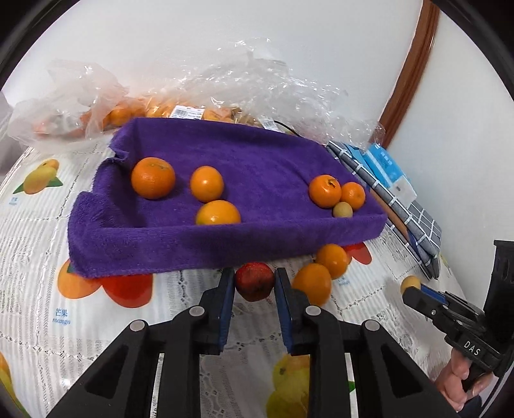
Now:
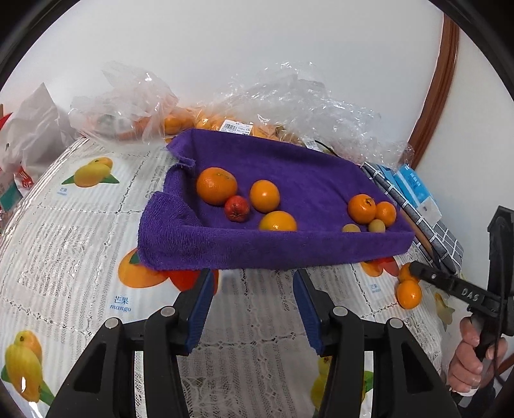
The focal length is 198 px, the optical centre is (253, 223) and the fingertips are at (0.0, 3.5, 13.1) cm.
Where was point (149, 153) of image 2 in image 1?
[95, 149]
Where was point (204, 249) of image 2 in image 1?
[129, 252]
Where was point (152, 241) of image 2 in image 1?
[79, 247]
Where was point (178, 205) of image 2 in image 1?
[101, 205]
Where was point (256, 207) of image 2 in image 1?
[197, 197]
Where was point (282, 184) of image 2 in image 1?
[233, 169]
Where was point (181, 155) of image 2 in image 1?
[117, 147]
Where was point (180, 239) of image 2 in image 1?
[101, 244]
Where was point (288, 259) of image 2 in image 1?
[227, 256]
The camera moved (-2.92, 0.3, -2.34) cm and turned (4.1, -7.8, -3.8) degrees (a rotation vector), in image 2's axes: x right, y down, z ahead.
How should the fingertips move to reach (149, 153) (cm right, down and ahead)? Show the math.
Same point in image 1: (95, 149)
Lens distortion: too large to triangulate
Depth by eye ≈ 25.3 cm
Right of the camera ≈ -15.6 cm
Down from the camera ≈ -10.5 cm
From the fingertips = (right, down, depth) − fingertips = (-15.6, -10.5, 25.3) − (0.0, 3.5, 13.1) = (-15.6, -14.0, 12.2) cm
Between the fingers? no
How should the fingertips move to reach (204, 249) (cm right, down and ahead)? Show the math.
Same point in image 1: (129, 252)
Lens distortion: too large to triangulate
Depth by eye ≈ 13.7 cm
Right of the camera = (x − centre x) × depth ÷ focal length = (204 − 253) × 13.7 ÷ 198 = -3.4 cm
Down from the camera = (y − centre y) × depth ÷ focal length = (249 − 223) × 13.7 ÷ 198 = 1.8 cm
From the fingertips = (right, down, depth) − fingertips = (-3.4, 1.8, 13.7) − (0.0, 3.5, 13.1) = (-3.4, -1.7, 0.6) cm
Between the fingers? maybe
